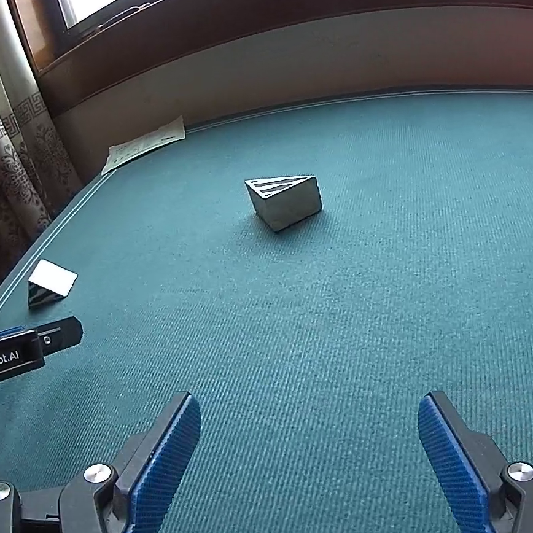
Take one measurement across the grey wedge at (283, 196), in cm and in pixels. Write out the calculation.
Real span: about 3.7 cm
Edge pixels: (281, 177), (287, 227)
Apparent span = sqrt((287 - 281)^2 + (227 - 177)^2) = 50 px
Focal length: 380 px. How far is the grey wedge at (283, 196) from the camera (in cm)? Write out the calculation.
Distance from the camera = focal length * real span / apparent span = 380 * 3.7 / 50 = 28.1 cm
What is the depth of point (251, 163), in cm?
38.0
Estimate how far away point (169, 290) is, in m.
0.26
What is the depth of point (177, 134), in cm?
52.7
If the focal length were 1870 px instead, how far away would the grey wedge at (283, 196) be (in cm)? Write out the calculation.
Distance from the camera = focal length * real span / apparent span = 1870 * 3.7 / 50 = 138.4 cm
